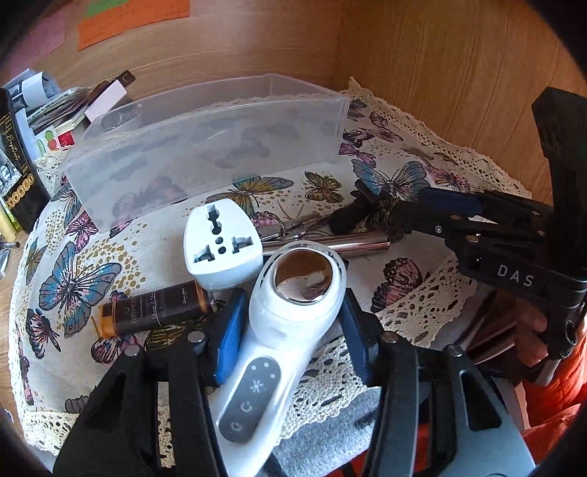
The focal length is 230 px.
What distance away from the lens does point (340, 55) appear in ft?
1.221

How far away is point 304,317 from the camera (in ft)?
0.274

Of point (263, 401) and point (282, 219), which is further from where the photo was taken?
point (282, 219)

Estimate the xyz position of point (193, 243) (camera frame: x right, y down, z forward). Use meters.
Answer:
(-0.045, 0.003, 0.094)

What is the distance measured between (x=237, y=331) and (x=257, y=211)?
4.15 inches

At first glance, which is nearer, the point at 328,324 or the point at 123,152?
the point at 328,324

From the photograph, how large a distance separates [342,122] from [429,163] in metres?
0.147

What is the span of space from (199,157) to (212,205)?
7.5cm

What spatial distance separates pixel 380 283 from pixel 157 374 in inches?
5.21

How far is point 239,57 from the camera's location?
1.030 ft

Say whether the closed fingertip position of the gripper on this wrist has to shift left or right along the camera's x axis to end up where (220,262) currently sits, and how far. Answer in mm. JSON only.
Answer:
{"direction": "left", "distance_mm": 31}

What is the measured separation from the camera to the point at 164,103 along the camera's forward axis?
221 mm

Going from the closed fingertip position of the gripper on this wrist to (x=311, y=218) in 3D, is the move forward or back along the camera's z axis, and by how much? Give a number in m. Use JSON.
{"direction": "forward", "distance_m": 0.042}

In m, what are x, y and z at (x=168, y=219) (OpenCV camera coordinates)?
(-0.099, -0.013, 0.159)

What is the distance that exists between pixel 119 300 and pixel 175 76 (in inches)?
15.13

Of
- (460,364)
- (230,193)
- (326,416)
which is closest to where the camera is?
(460,364)

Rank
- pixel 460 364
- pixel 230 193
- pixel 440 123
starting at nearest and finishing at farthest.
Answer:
pixel 460 364 → pixel 230 193 → pixel 440 123

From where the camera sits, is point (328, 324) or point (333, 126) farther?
point (333, 126)

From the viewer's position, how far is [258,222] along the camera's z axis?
6.50 inches

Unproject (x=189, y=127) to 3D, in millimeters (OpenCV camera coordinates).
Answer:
(-73, -77, 133)

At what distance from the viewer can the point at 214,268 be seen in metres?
0.091

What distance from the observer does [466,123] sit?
228 mm

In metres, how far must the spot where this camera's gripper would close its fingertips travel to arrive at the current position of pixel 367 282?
0.048

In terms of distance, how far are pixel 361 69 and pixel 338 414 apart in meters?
0.512

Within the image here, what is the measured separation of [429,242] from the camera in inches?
6.36

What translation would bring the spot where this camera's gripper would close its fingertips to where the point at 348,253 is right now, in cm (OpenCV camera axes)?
(3.6, -2.4, 1.5)

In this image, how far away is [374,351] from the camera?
0.221 ft
